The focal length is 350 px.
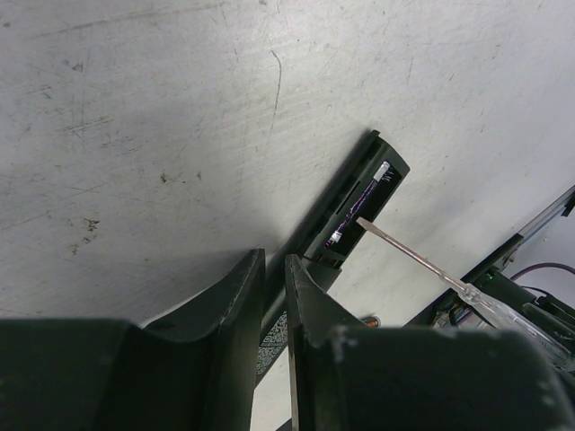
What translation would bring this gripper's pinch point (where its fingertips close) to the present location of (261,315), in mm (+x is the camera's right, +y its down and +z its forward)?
(-5, 24, 1)

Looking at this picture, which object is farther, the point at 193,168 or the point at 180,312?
the point at 193,168

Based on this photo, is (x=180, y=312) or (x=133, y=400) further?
(x=180, y=312)

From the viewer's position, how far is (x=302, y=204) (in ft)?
0.496

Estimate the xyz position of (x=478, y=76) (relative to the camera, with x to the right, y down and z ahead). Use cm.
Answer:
(10.2, -7.5, 18.4)

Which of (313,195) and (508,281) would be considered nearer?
(313,195)

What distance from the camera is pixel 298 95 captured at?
118 millimetres

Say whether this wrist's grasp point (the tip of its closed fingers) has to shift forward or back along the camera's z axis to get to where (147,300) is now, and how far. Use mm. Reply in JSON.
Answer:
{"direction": "back", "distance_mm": 23}

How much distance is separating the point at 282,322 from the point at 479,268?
35.4 centimetres

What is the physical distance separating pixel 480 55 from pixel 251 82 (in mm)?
134

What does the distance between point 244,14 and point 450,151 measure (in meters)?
0.163

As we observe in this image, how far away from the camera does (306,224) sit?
0.154 m

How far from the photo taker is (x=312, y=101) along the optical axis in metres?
0.124

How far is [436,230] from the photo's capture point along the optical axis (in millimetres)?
271

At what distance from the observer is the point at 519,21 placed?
18.0 centimetres

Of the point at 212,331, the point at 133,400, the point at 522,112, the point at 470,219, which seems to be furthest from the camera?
the point at 470,219

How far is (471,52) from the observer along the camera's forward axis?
16.8 cm

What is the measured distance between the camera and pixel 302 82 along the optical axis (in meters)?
0.116

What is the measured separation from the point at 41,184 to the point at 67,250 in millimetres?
22

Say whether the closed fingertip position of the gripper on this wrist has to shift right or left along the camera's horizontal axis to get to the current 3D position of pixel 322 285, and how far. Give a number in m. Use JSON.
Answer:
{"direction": "right", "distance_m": 0.023}

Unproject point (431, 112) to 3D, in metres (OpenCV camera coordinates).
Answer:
(0.073, -0.053, 0.175)

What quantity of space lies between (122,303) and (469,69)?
189mm

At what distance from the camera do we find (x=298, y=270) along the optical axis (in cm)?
11.9

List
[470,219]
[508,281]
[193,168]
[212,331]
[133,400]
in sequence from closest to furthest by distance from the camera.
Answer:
1. [133,400]
2. [212,331]
3. [193,168]
4. [470,219]
5. [508,281]

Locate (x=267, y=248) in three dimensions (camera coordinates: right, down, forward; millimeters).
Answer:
(-8, 12, 153)

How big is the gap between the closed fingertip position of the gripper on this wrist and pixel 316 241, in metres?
0.021

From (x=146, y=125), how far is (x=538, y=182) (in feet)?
1.430
